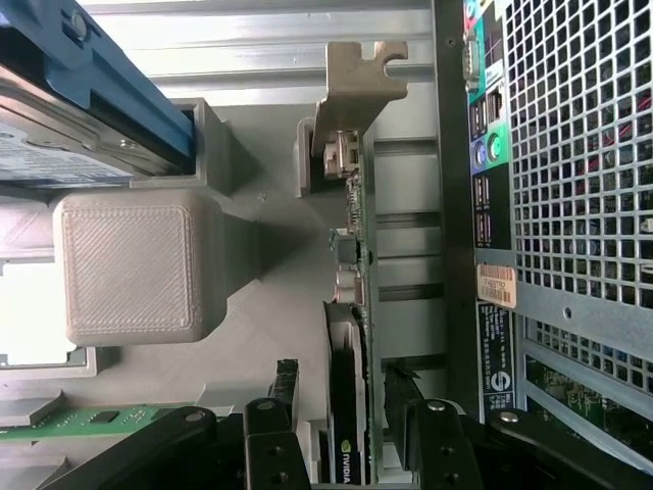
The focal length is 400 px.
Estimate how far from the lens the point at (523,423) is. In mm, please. about 94 mm
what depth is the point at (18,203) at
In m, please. about 0.206 m
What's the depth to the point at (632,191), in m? about 0.104 m
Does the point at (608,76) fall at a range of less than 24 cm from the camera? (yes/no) yes
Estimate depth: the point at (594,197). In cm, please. about 11.8 cm
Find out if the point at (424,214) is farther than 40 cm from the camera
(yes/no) no
